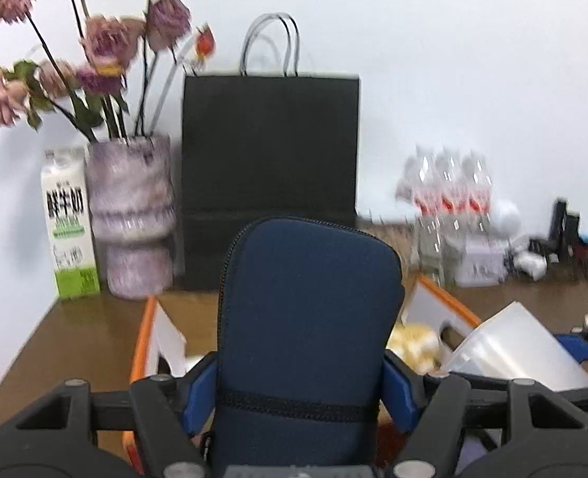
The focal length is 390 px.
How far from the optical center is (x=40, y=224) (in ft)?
2.010

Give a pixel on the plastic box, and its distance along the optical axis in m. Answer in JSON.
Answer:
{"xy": [510, 346], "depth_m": 0.162}

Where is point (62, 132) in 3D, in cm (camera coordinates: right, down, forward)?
(-39.9, -18.9, 57.8)

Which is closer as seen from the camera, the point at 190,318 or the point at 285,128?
the point at 190,318

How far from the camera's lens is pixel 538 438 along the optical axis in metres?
0.058

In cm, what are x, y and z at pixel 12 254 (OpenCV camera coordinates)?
(-54.3, 2.2, 61.5)

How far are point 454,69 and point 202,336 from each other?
25.18 inches

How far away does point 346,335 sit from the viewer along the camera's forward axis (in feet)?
0.429

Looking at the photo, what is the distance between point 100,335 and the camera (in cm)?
46.2

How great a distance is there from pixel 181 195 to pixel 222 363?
1.642 feet

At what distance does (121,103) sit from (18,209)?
33.7cm

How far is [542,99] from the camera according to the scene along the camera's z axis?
702 millimetres

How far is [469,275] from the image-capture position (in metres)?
0.633

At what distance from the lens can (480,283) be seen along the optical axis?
0.639m

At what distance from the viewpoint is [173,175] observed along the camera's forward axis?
593 mm

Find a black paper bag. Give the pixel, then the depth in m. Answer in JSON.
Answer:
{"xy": [271, 162], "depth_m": 0.549}

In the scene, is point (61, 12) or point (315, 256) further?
point (61, 12)

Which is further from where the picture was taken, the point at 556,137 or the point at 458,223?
the point at 556,137

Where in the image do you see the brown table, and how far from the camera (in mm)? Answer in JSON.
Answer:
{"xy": [42, 346], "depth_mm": 424}

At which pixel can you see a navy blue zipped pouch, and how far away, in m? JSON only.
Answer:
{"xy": [310, 309], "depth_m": 0.132}

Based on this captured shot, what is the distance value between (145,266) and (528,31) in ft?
2.891

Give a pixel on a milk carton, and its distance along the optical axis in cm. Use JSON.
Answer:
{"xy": [68, 231], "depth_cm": 53.2}
